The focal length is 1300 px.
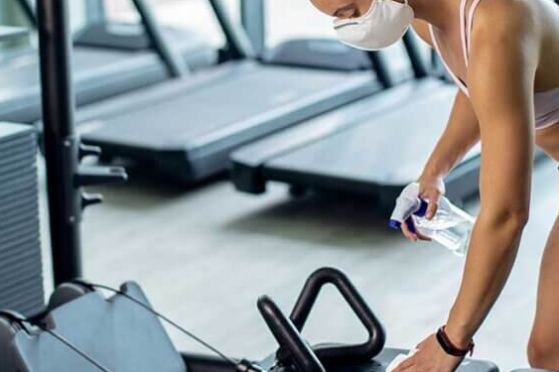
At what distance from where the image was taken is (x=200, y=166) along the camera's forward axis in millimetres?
5083

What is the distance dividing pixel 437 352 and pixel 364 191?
2.51 metres

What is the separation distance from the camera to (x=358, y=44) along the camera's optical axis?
2.23 m

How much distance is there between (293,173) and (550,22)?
2.70m

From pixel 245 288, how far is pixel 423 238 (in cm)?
165

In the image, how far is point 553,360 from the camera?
2.53 m

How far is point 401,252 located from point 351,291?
207 centimetres

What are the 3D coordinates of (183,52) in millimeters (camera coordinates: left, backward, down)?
(489, -6597, -681)

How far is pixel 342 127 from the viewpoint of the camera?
5.32 meters

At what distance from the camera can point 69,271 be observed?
3.34m

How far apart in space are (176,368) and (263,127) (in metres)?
2.55

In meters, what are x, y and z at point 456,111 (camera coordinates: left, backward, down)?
(-0.34, -2.54, -0.15)

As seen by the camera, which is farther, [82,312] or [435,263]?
[435,263]

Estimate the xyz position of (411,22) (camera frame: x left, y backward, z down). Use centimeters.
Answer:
(-22, -219, -28)

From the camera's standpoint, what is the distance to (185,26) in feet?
23.3

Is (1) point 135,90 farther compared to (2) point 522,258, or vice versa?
(1) point 135,90

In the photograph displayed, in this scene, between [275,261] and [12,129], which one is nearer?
[12,129]

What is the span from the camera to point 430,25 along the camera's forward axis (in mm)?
2252

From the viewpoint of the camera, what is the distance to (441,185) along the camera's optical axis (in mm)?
2565

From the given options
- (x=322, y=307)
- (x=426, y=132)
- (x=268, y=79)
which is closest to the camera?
(x=322, y=307)

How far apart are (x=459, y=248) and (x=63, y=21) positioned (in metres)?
1.13

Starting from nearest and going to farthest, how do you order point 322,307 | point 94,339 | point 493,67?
point 493,67 → point 94,339 → point 322,307

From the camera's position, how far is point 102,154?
5.36 meters
